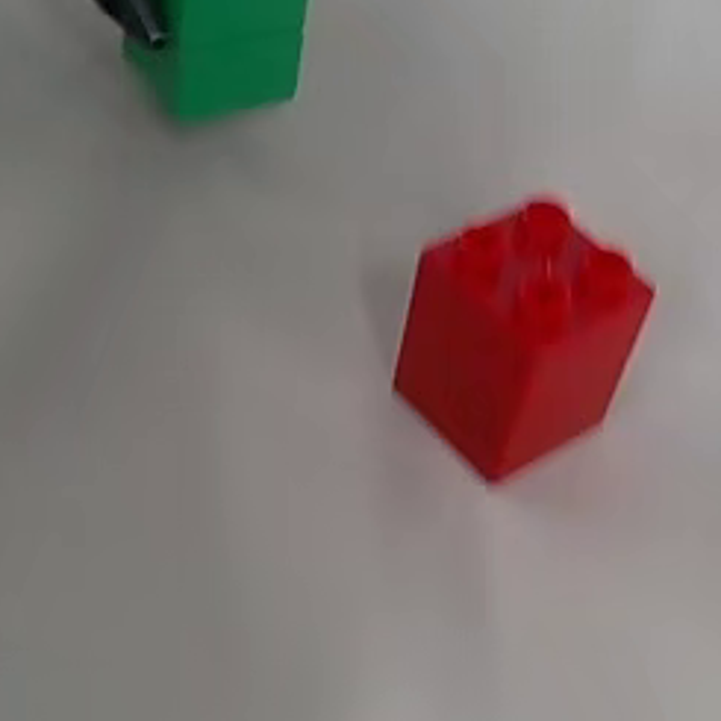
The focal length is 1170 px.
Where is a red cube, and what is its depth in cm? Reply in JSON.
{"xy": [525, 325], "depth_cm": 19.9}
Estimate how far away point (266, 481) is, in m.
0.220
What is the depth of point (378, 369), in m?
0.242
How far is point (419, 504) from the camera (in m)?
0.219
